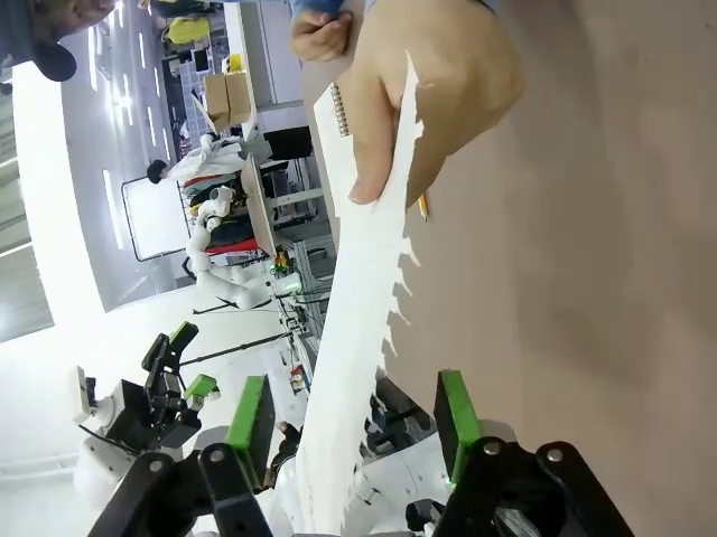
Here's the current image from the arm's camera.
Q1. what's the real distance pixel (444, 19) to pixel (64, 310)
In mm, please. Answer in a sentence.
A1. I get 4127 mm.

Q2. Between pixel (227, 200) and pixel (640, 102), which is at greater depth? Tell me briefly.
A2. Pixel (227, 200), I'd say.

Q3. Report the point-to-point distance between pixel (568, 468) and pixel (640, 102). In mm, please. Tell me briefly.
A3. 184 mm

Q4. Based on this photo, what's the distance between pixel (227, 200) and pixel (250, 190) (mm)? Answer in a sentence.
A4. They're about 223 mm apart.

